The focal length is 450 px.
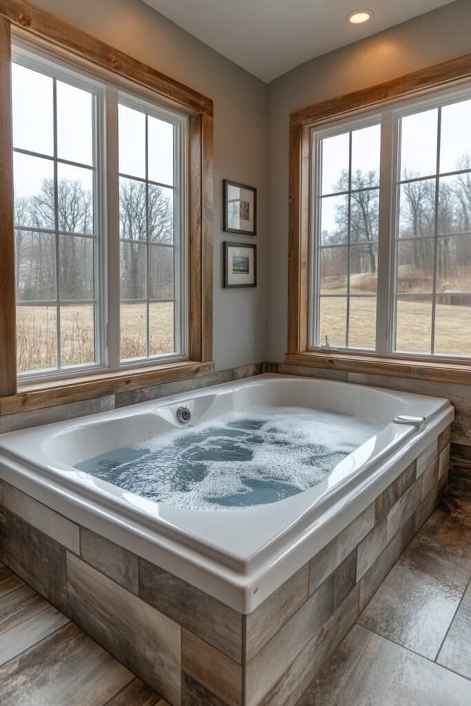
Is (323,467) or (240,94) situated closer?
(323,467)

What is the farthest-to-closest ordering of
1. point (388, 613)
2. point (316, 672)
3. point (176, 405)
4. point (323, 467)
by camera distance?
1. point (176, 405)
2. point (323, 467)
3. point (388, 613)
4. point (316, 672)

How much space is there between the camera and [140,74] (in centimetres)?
243

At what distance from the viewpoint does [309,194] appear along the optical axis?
3.26m

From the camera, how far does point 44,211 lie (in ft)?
7.20

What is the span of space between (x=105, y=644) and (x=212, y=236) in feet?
7.56

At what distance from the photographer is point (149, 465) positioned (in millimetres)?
2041

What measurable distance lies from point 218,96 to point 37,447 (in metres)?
2.46

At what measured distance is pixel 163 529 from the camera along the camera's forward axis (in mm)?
1184

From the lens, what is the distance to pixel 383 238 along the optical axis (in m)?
2.91

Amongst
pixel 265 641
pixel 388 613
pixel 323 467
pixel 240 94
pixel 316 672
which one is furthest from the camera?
pixel 240 94

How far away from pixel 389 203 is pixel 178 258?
4.54 feet

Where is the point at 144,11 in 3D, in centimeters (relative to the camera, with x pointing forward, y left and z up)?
(244, 49, 184)

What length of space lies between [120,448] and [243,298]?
1.51 metres

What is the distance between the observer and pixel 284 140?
10.8ft

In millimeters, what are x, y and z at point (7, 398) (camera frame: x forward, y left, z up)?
(1971, 989, -199)

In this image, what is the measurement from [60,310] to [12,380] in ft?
1.50

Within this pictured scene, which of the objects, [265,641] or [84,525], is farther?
[84,525]

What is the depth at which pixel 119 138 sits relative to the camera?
2479mm

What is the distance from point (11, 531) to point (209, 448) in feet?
3.09

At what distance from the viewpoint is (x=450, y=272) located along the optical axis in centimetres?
271

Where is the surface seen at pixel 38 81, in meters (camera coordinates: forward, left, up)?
(2.14, 0.93, 1.28)
